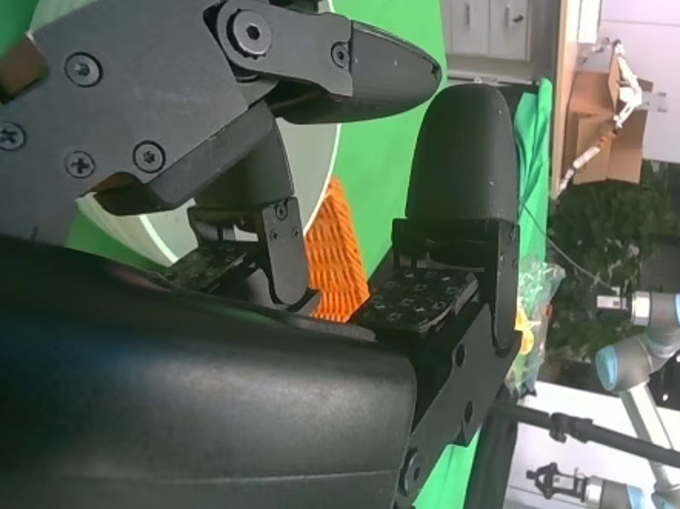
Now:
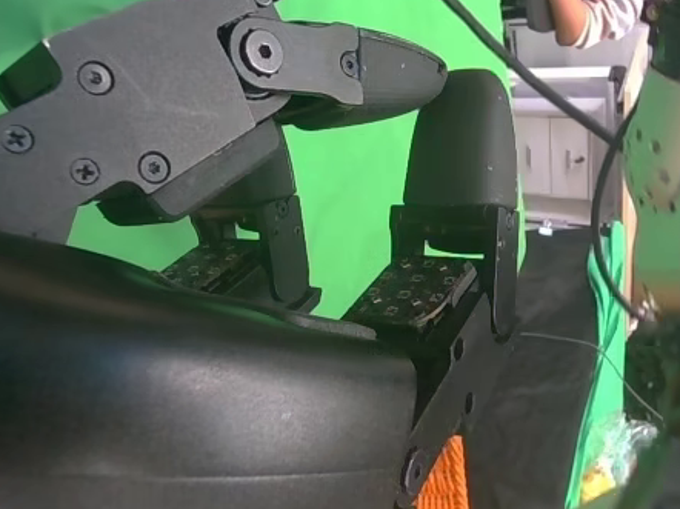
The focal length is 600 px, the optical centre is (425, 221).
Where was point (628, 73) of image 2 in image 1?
out of view
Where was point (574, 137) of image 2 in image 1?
out of view
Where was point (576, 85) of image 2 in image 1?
out of view
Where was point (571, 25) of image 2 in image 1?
out of view
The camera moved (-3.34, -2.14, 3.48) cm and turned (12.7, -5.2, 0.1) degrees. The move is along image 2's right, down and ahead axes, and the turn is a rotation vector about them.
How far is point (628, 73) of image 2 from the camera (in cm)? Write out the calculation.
Match in image 1: out of view, so can't triangulate
Estimated depth ≈ 215.8 cm
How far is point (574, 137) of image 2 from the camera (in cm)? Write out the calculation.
Match in image 1: out of view, so can't triangulate
Estimated depth ≈ 241.1 cm
